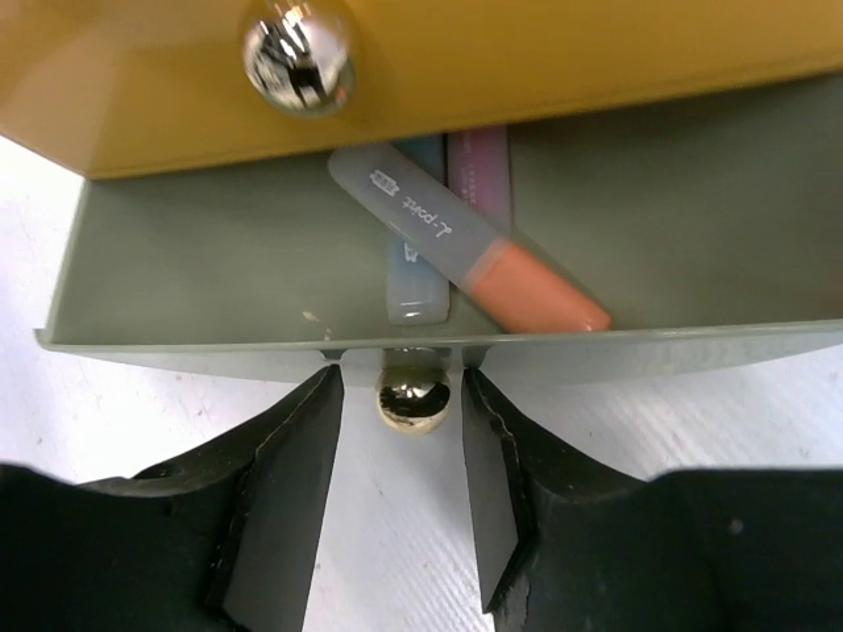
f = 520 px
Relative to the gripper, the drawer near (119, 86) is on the left.
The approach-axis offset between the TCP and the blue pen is 49 mm.
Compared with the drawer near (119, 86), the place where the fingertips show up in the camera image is lower.
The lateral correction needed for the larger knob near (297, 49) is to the left.
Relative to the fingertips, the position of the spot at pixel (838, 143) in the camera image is higher.
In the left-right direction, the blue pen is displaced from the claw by 4 mm right.
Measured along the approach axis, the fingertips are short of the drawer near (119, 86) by 36 mm.
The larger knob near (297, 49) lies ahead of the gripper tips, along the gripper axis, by 12 mm.
